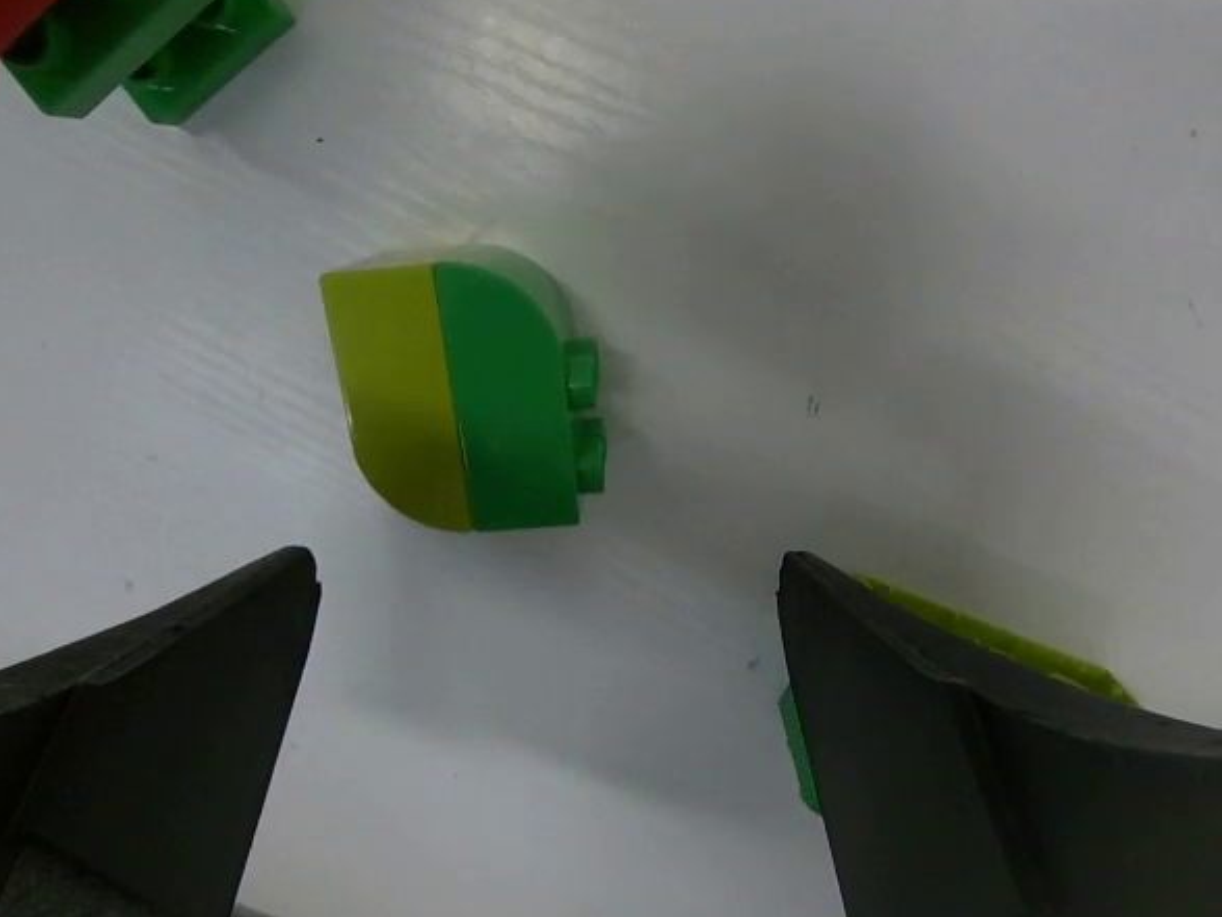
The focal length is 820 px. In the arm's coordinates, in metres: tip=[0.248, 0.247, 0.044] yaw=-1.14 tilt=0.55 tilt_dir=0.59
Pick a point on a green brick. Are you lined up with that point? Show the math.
Green brick: pixel (115, 17)
Going straight down, the gripper lands at: (563, 507)
Offset right in the picture ≈ -0.058 m
Offset up in the picture ≈ 0.089 m
Picture right, in the arm's axes = (cos(yaw), sin(yaw)) = (cos(-1.14), sin(-1.14)) = (0.418, -0.909)
Picture up, in the arm's axes = (-sin(yaw), cos(yaw)) = (0.909, 0.418)
Move = offset right × picture right + offset up × picture up = -0.058 × (0.418, -0.909) + 0.089 × (0.909, 0.418) = (0.057, 0.090) m
Goal = tip + move = (0.248, 0.247) + (0.057, 0.090) = (0.305, 0.337) m
Length of the move = √(0.057² + 0.090²) = 0.107 m
Lined up (within 0.02 m)? 0.107 ≥ 0.02, so no
